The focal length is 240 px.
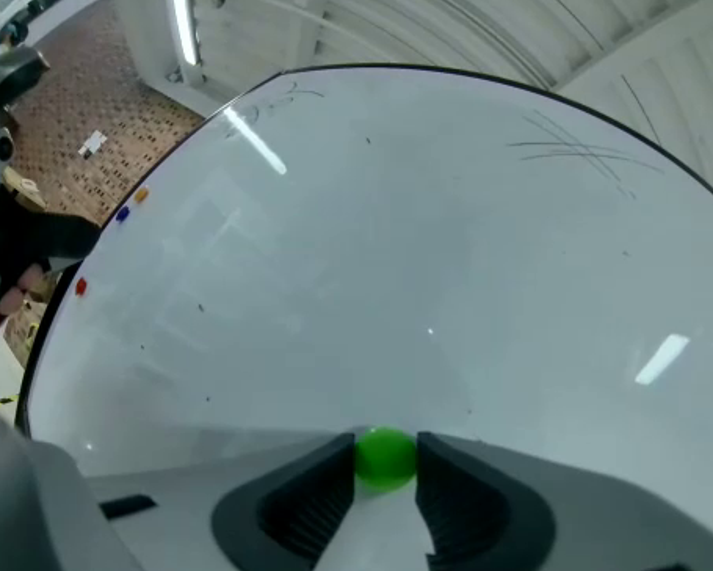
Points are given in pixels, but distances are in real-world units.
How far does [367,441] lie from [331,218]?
145mm

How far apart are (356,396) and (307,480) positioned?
53 mm

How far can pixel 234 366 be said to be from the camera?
135 millimetres

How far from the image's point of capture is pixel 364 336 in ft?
0.41

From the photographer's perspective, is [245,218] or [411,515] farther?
[245,218]

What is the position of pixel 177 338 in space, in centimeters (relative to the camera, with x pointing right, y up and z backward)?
(-13.5, -3.6, -15.7)

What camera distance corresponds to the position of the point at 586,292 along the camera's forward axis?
4.20 inches

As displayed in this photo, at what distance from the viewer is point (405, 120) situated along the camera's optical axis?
0.752 feet

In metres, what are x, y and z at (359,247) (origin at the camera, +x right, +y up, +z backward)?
(0.002, 0.025, -0.155)

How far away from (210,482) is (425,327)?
165 millimetres

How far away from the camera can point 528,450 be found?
0.258 ft

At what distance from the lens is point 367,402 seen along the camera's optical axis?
10.9 centimetres

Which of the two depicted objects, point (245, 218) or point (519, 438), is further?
point (245, 218)

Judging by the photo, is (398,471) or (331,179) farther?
(331,179)

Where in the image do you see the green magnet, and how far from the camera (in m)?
[387, 457], 0.094 m

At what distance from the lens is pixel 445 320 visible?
0.12 metres

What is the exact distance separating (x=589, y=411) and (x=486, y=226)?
0.13m

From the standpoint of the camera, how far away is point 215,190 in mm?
239
